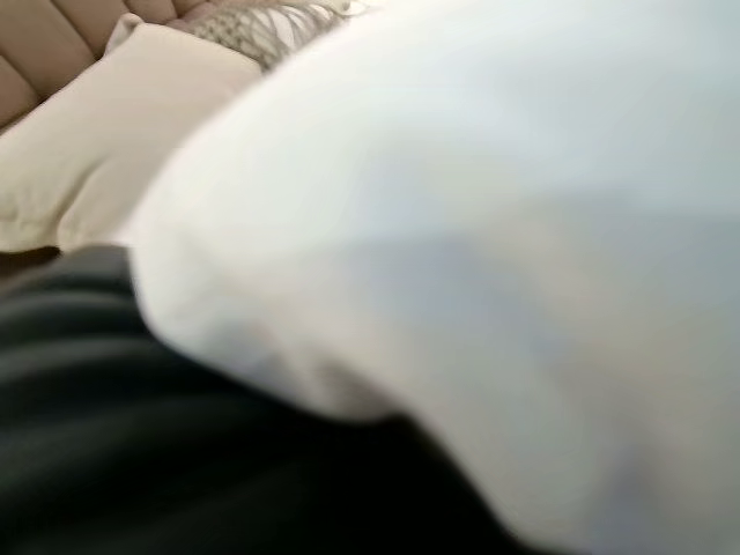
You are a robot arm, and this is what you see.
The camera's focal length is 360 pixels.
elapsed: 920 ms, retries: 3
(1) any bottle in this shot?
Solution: No, there's no bottle in view.
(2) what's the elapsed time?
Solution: 920 ms
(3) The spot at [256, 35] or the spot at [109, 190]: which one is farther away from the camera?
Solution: The spot at [256, 35]
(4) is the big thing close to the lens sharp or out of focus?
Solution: It's out of focus.
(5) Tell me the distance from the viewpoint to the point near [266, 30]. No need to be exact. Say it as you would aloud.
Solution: Eighty-eight centimetres
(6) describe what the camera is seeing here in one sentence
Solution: A blurry pale, soft-looking object fills much of the view over dark fabric, with a cream cushion, a patterned grey-and-white item and a tan padded surface behind it.
